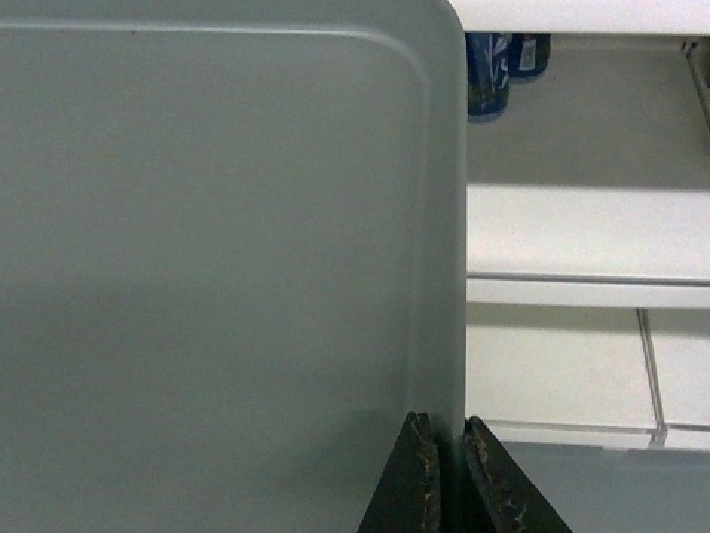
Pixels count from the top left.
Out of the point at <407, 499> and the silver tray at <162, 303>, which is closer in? The point at <407, 499>.
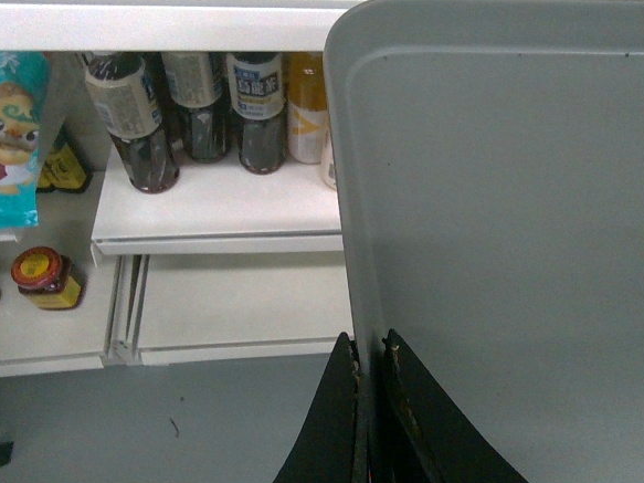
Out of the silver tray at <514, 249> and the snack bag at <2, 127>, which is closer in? The silver tray.
